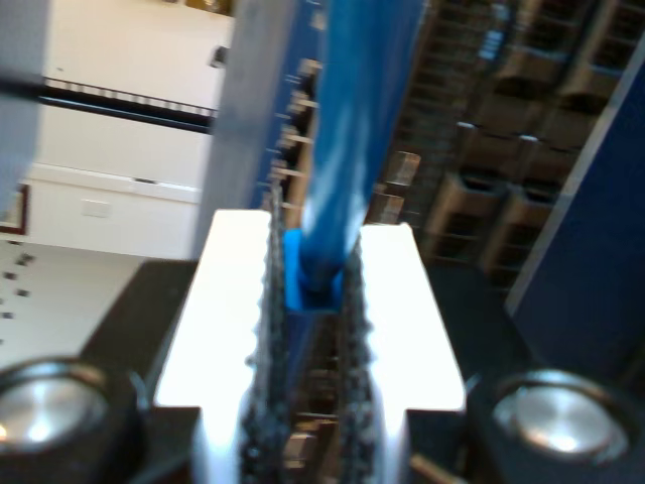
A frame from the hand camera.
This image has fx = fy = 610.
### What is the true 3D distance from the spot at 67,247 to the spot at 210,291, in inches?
About 140.6 in

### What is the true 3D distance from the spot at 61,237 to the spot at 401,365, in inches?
About 140.2 in

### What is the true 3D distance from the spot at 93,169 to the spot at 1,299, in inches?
About 31.0 in

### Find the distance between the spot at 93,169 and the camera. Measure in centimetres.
About 320.7 cm

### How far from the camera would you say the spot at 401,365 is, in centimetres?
About 7.3 cm

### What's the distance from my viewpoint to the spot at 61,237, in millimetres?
About 3325 mm

